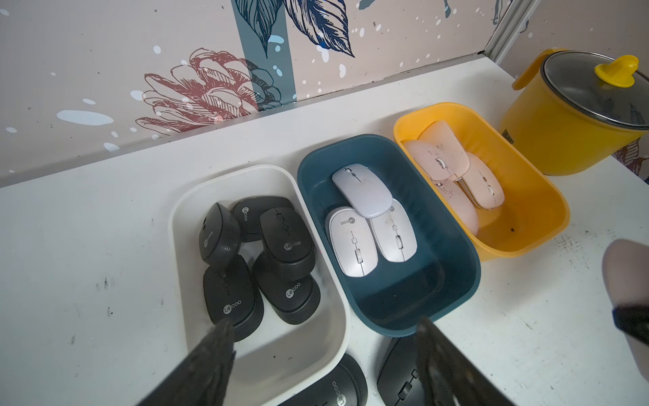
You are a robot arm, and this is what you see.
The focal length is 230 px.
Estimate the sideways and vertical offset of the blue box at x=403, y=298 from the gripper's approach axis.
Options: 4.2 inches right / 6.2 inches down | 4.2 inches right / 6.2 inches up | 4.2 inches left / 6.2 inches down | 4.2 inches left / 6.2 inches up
4.2 inches right / 6.2 inches down
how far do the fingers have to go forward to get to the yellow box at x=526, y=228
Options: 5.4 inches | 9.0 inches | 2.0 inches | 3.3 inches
9.0 inches
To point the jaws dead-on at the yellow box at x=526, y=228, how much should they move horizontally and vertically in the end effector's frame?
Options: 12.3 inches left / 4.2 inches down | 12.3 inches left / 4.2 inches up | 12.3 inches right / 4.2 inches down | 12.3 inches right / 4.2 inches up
12.3 inches right / 4.2 inches down
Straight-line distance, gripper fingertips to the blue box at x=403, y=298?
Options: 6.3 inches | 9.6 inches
9.6 inches
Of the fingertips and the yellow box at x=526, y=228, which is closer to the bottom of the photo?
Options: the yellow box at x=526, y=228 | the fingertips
the fingertips
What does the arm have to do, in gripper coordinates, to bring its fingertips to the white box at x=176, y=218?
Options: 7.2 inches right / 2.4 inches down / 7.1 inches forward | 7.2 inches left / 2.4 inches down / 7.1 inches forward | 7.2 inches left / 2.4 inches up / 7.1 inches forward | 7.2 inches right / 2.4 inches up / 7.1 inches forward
7.2 inches left / 2.4 inches down / 7.1 inches forward
